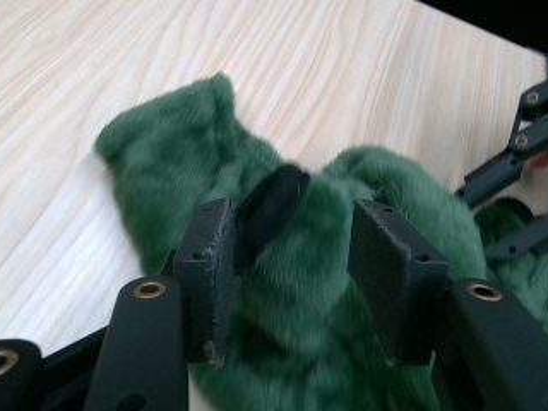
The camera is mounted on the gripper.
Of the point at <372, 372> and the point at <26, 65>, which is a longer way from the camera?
the point at <26, 65>
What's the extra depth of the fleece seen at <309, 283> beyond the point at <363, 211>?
5.2 cm
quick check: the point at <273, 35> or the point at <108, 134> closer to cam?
the point at <108, 134>
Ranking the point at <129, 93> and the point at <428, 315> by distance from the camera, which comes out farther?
the point at <129, 93>
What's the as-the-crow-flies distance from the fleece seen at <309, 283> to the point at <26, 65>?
20.4 cm
